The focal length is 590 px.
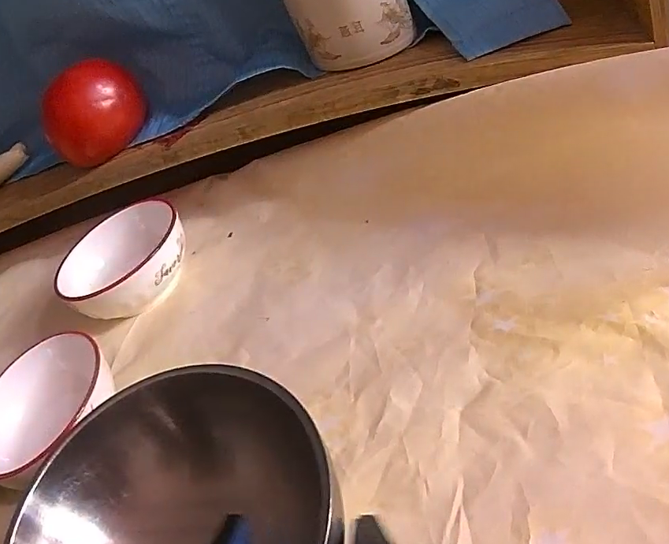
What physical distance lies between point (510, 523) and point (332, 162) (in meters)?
0.22

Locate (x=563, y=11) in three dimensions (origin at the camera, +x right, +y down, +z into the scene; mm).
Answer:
(124, -148, 281)

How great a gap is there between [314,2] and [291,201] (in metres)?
0.12

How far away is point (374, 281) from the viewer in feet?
0.92

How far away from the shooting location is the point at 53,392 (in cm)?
28.4

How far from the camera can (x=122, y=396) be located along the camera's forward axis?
7.07 inches

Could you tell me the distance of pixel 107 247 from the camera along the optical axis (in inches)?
14.38

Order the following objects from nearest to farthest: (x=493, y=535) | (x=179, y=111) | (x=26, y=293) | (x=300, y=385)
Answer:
(x=493, y=535)
(x=300, y=385)
(x=179, y=111)
(x=26, y=293)

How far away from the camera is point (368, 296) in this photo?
0.27 m

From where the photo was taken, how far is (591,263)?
24.2 centimetres

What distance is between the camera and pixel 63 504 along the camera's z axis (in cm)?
16.6

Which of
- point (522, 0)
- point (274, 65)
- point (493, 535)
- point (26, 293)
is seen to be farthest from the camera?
point (26, 293)

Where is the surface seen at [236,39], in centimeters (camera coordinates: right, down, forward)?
(-6.1, -15.7, 36.3)

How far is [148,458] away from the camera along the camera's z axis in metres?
0.18

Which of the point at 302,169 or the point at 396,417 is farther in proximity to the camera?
the point at 302,169

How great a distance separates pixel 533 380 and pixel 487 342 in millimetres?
28

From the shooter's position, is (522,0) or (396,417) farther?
(522,0)

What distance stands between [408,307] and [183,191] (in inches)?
8.17

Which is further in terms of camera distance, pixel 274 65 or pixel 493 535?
pixel 274 65

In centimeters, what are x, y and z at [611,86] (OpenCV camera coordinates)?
(12.5, -8.9, 23.6)

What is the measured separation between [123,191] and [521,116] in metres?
0.27

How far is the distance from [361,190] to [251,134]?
69mm

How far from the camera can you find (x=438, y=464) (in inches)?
7.56
